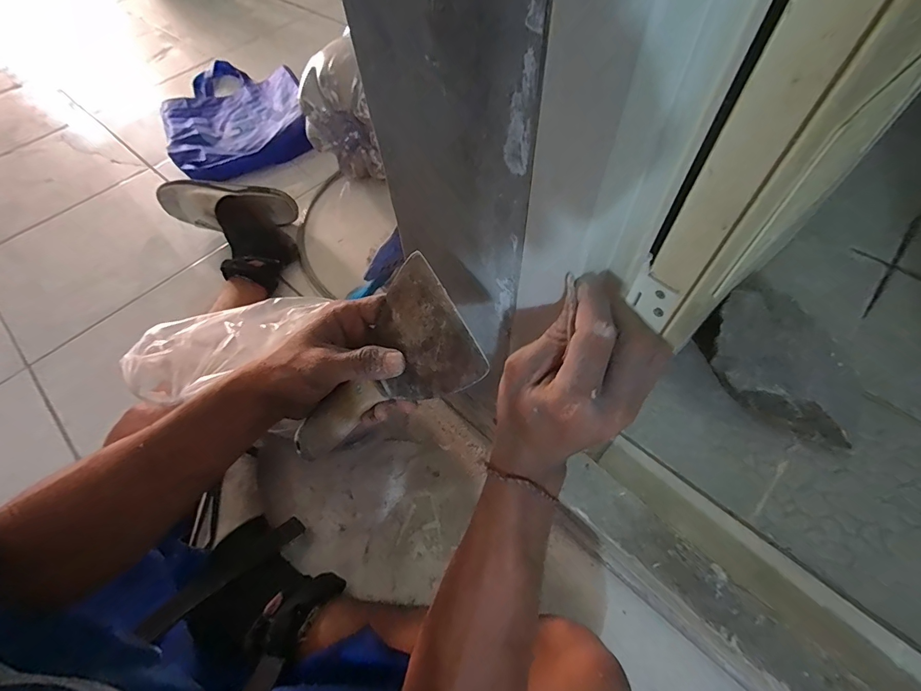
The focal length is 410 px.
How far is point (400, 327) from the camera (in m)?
0.270
